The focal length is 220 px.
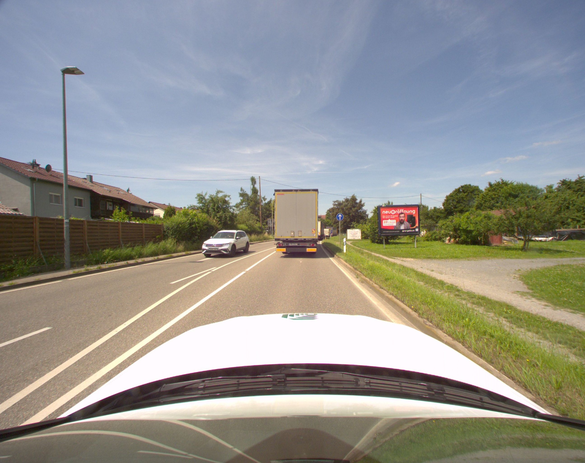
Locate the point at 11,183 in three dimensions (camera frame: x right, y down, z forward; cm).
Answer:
(-3010, -485, 2312)

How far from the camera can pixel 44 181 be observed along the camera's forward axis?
24226 millimetres

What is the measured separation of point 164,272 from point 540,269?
50.5 feet

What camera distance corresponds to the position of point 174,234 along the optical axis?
52.9 feet

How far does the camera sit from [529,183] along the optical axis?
41628 millimetres

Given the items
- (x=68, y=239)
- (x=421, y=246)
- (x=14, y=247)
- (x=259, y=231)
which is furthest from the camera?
(x=259, y=231)

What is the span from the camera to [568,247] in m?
18.8

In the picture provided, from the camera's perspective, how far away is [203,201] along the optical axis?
82.9 feet

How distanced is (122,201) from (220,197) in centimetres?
1996

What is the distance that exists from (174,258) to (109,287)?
7142mm

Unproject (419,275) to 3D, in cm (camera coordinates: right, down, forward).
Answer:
(486, 176, 868)

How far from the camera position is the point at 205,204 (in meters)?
25.1

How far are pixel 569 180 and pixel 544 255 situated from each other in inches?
1885

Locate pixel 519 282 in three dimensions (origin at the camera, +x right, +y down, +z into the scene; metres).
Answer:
(7.86, 1.81, 7.73)

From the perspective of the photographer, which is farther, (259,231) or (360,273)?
(259,231)

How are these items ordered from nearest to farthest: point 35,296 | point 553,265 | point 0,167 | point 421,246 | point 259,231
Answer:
point 35,296 < point 553,265 < point 421,246 < point 0,167 < point 259,231

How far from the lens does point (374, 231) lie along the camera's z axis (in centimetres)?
2674

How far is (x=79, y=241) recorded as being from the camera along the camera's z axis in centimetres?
988

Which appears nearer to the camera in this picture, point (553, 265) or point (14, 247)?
point (14, 247)

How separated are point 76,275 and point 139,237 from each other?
6.25 meters

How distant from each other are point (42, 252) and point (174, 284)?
6.38 m

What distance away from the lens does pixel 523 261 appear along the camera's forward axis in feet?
42.1

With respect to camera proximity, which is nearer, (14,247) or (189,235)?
(14,247)
